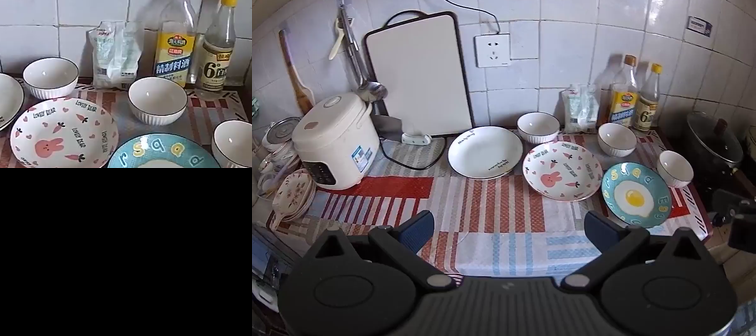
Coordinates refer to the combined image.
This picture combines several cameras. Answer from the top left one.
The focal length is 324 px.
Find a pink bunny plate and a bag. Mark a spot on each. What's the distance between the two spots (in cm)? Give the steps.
Pink bunny plate: pixel (65, 137), depth ≈ 59.4 cm
Bag: pixel (116, 54), depth ≈ 68.4 cm
Difference in the image plane ≈ 18.8 cm
Depth difference = 68.4 - 59.4 = 9.0 cm
Distance = sqrt(difference in the image plane^2 + depth difference^2) = sqrt(18.8^2 + 9.0^2) = 20.8 cm
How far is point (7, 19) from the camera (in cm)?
64.1
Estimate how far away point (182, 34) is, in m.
0.624
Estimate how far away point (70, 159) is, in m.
0.558
